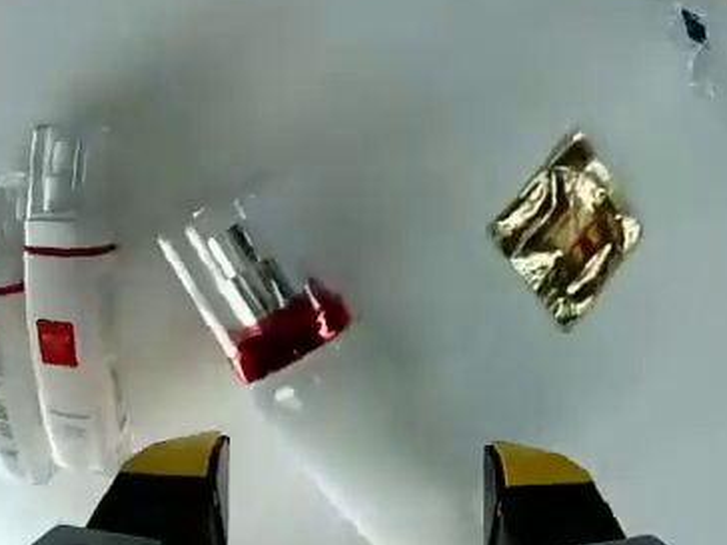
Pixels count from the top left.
Q1. what depth is the surface at (86, 74) at
A1. Close to 118 mm.

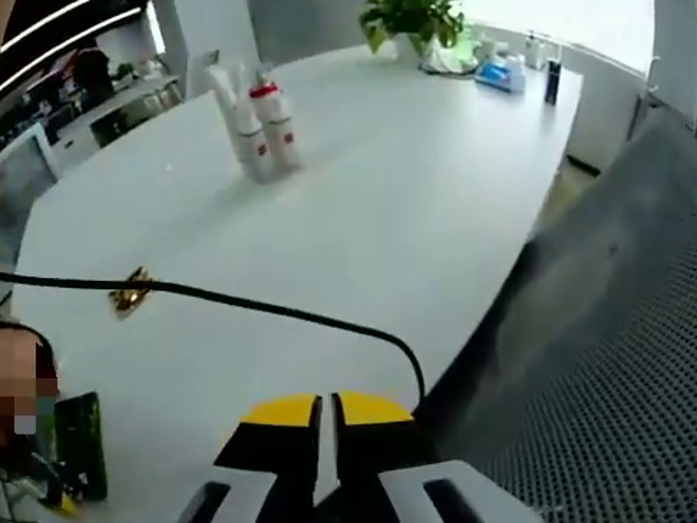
Q2. what depth is the surface at (227, 158) at
A2. Close to 499 mm.

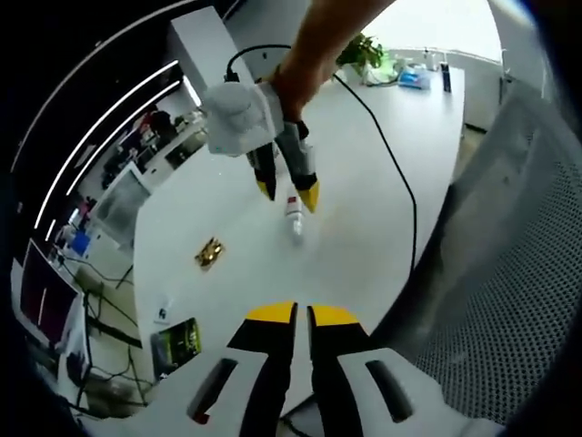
Q3. what depth is the surface at (378, 246) at
A3. Close to 240 mm.

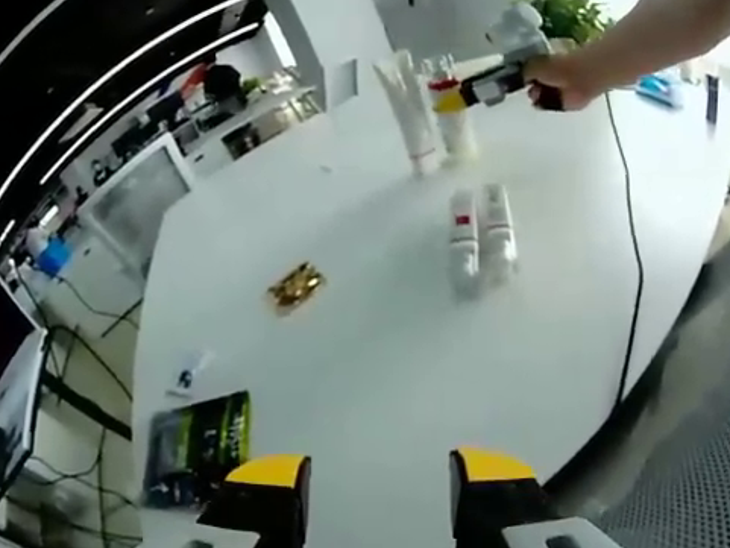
Q4. what depth is the surface at (119, 198) at
A4. Close to 859 mm.

